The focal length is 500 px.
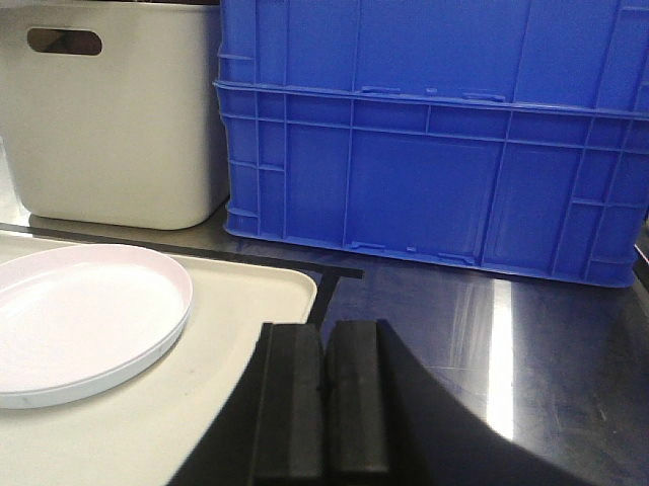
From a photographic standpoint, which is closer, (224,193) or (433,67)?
(433,67)

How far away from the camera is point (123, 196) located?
543 millimetres

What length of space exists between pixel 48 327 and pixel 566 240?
17.54 inches

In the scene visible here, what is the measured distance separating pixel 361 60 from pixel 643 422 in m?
0.343

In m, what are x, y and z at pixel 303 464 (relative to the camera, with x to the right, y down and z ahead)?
(-0.003, 0.034, 0.072)

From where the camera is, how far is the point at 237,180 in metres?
0.523

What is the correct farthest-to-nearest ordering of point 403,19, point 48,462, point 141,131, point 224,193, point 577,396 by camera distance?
point 224,193 → point 141,131 → point 403,19 → point 577,396 → point 48,462

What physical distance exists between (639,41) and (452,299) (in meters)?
0.252

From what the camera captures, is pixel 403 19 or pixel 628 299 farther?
pixel 628 299

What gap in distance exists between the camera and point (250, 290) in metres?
0.450

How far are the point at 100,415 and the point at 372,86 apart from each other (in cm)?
33.2

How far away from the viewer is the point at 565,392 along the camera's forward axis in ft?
1.142

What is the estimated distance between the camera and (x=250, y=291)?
17.65 inches

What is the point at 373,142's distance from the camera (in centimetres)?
46.8

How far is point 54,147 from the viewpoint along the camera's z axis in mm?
529

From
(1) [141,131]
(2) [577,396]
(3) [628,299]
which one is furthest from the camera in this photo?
(1) [141,131]

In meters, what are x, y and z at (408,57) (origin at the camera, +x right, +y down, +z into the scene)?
(0.073, -0.146, 0.432)

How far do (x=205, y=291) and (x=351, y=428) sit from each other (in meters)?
0.376

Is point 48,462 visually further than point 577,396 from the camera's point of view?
No

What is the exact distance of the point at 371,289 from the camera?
18.10 inches

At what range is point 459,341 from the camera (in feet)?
1.292

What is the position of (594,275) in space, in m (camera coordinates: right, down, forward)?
(0.250, 0.045, 0.467)

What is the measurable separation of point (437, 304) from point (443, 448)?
383mm
